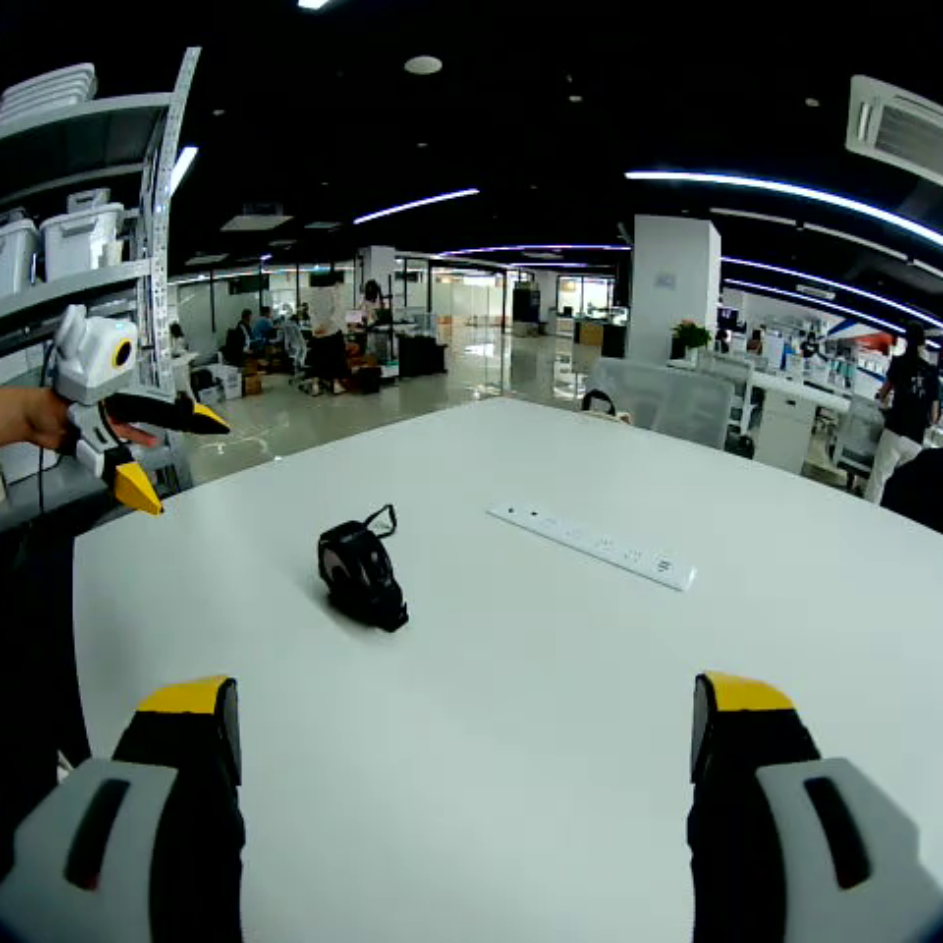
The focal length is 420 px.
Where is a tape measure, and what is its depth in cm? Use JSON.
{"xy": [366, 570], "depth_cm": 36.3}
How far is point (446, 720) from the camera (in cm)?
28.5
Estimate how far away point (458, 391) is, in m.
4.325
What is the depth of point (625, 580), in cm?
44.7
